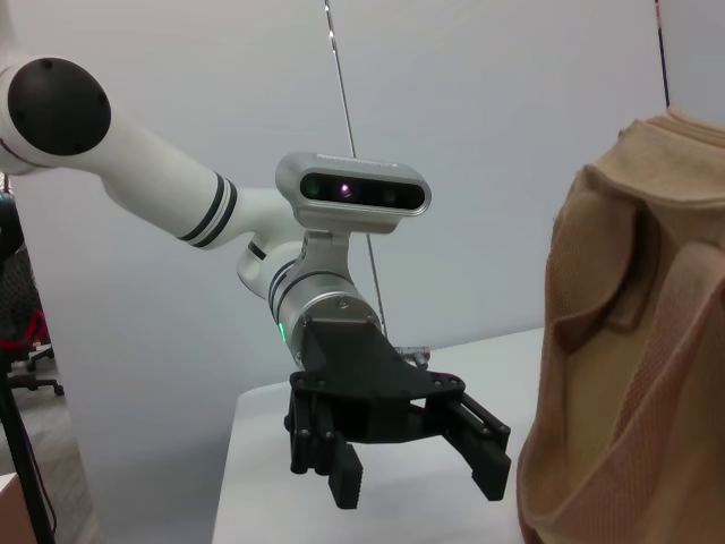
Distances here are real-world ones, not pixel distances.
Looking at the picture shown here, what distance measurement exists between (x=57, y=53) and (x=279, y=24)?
0.803ft

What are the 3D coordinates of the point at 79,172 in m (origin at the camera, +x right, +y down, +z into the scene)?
(-0.334, -0.116, 0.796)

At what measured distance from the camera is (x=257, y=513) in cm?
51.7

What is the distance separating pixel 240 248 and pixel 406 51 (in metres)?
0.307

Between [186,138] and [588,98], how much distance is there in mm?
488

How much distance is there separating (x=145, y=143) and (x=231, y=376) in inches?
16.48

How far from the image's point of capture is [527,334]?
850 millimetres

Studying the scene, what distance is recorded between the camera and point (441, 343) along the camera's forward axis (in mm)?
862

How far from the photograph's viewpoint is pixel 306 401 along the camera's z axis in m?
0.359

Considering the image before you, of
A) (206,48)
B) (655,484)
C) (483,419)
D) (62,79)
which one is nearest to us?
(655,484)

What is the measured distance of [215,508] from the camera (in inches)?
34.38

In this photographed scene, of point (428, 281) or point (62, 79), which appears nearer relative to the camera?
point (62, 79)

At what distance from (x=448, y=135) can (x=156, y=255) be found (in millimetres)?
378

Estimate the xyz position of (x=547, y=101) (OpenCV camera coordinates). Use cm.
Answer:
(21.8, -21.1, 84.6)

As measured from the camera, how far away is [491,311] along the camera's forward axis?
866mm

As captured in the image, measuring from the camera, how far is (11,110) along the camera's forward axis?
43.3 cm

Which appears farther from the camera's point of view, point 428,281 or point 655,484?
point 428,281

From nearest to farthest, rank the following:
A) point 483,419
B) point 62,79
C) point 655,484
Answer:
point 655,484 < point 483,419 < point 62,79

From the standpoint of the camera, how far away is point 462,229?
848 millimetres

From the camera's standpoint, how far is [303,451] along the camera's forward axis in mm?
334

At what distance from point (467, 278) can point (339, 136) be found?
9.25 inches

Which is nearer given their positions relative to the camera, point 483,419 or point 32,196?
point 483,419

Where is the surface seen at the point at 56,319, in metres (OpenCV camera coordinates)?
(-0.373, 0.054, 0.822)
